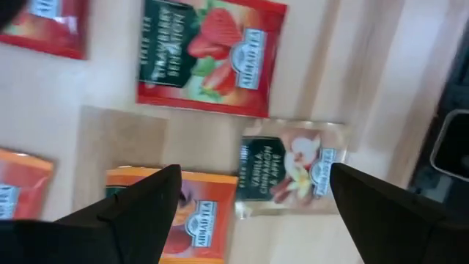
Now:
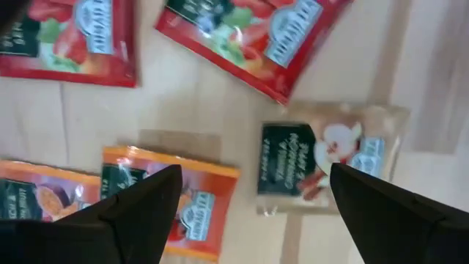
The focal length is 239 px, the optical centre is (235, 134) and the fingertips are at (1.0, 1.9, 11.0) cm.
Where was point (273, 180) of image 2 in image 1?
[249, 186]
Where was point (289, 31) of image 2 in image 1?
[248, 60]
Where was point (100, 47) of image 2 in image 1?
[43, 10]
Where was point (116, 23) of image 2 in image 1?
out of view
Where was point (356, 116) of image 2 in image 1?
[316, 131]
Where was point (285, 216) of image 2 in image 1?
[260, 218]
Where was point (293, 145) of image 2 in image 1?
[267, 156]
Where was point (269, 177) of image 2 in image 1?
[246, 185]
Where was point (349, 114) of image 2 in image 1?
[311, 129]
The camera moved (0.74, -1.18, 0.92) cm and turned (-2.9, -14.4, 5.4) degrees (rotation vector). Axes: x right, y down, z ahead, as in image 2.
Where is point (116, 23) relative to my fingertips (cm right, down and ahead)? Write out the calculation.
In image 1: out of view, so can't triangulate
Estimated depth ≈ 11.3 cm
Right of the camera = (x - centre x) · depth / focal length = (116 - 235) · 11.3 / 239 = -5.6 cm
Down from the camera = (y - centre y) · depth / focal length = (23 - 134) · 11.3 / 239 = -5.2 cm
Offset = (right, down, depth) - fingertips = (-5.6, -5.2, 11.3) - (1.0, 1.9, 11.0) = (-6.6, -7.1, 0.3) cm
Between the fingers? no
